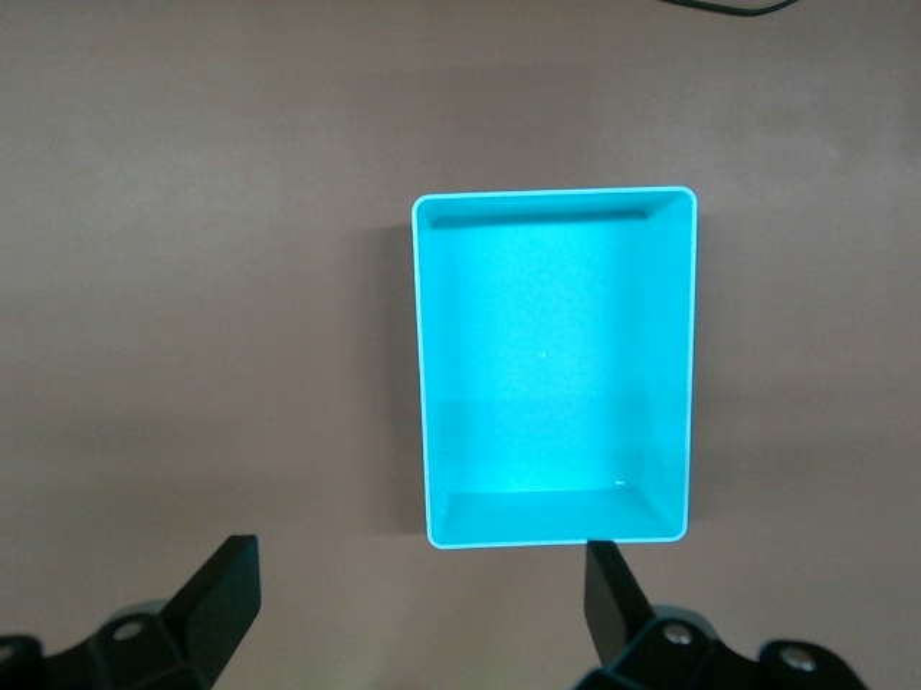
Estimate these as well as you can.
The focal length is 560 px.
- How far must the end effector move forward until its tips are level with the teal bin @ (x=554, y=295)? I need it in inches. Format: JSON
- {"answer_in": 16.4}
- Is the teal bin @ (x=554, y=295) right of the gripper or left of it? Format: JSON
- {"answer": "right"}
